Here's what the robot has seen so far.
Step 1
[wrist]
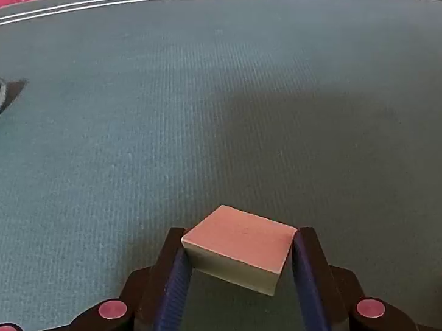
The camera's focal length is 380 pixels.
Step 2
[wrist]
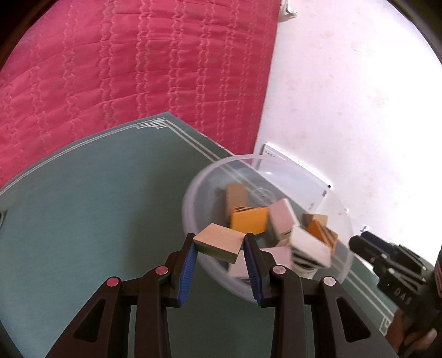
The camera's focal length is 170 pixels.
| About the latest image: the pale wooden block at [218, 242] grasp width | 3 centimetres. |
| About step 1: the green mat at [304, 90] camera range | 22 centimetres. |
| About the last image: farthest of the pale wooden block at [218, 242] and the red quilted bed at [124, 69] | The red quilted bed. |
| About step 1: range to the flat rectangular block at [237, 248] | 10 centimetres. |
